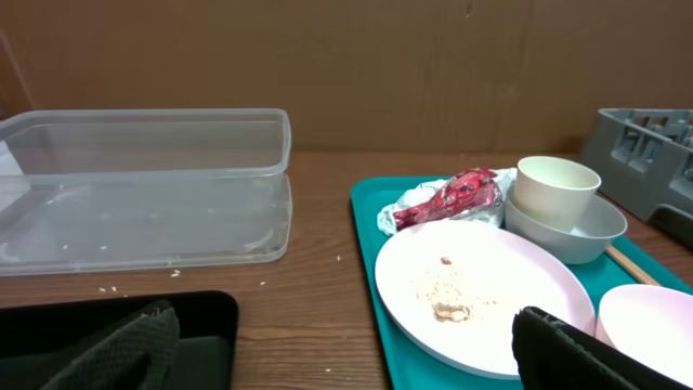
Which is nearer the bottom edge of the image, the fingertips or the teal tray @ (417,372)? The teal tray @ (417,372) is nearer the bottom of the image than the fingertips.
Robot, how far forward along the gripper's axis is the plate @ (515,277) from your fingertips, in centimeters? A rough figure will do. 20 cm or so.
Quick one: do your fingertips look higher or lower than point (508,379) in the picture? The fingertips are higher in the picture.
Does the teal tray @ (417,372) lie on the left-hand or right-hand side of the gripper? Easy: right.
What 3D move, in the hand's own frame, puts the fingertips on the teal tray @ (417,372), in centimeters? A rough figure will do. You'd move 5 cm right, 16 cm down and 11 cm forward.
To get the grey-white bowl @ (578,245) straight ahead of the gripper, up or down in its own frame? Shift down.
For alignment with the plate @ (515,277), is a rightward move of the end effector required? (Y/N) Y
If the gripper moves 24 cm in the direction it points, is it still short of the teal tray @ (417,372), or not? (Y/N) N
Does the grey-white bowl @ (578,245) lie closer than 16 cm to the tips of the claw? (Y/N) N
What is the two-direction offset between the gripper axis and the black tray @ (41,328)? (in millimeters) Shift 221 mm left and 125 mm down.
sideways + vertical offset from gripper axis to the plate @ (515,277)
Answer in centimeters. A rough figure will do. The in-plane displacement from the gripper axis to the plate @ (515,277) amounts to 17 cm right and 15 cm down.
